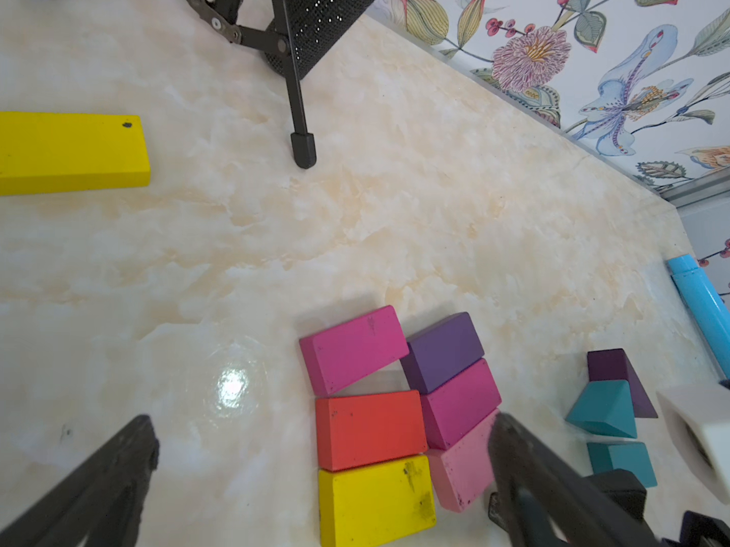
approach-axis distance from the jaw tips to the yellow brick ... 3.2cm
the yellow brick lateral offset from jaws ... right by 2.4cm
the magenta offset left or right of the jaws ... right by 1.5cm
